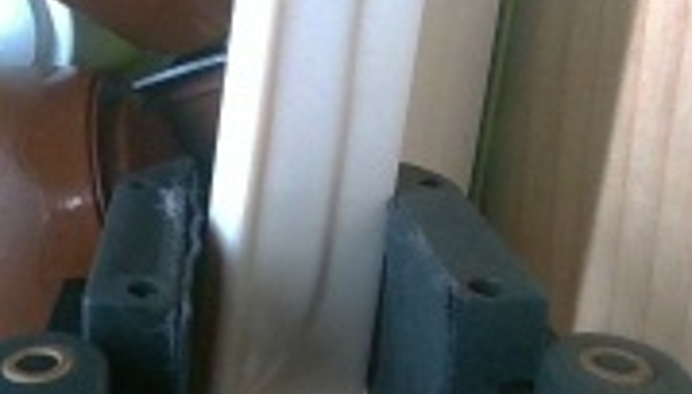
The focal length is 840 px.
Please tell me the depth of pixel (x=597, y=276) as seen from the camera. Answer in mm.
Pixel (x=597, y=276) lies at roughly 128 mm from the camera.
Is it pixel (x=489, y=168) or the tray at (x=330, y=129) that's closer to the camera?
Of pixel (x=489, y=168) and the tray at (x=330, y=129), the one in front from the camera's view is the tray at (x=330, y=129).
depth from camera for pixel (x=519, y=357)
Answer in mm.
The image puts pixel (x=519, y=357) at a depth of 78 mm.
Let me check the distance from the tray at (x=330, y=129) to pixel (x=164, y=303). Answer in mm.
Pixel (x=164, y=303) lies at a distance from the tray at (x=330, y=129) of about 27 mm.
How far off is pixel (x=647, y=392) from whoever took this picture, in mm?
Seen from the camera, pixel (x=647, y=392) lies at a depth of 72 mm.
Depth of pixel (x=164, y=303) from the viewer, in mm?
The estimated depth of pixel (x=164, y=303) from the camera is 72 mm.
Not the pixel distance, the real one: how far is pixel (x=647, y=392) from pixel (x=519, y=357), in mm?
The segment joining pixel (x=647, y=392) and pixel (x=519, y=357) has a length of 10 mm.
